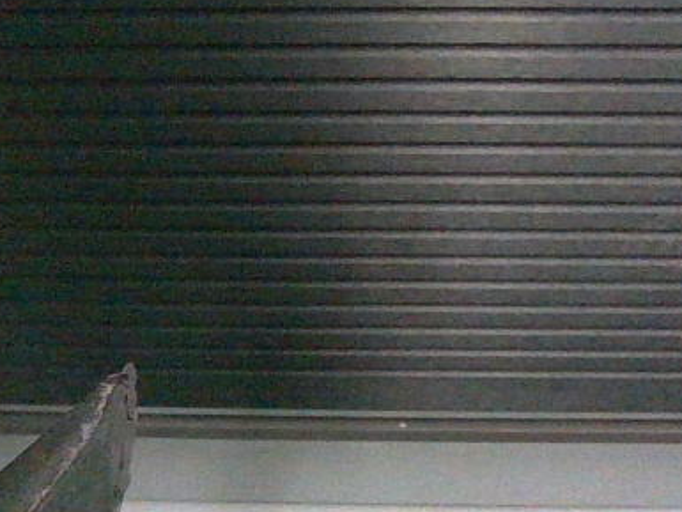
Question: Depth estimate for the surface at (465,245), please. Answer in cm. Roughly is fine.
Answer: 49 cm

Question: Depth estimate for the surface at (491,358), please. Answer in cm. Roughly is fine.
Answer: 54 cm

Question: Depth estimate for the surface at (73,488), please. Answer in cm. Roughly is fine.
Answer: 8 cm

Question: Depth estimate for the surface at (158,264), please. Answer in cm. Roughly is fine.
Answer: 51 cm

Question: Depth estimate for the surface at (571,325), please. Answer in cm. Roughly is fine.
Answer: 53 cm

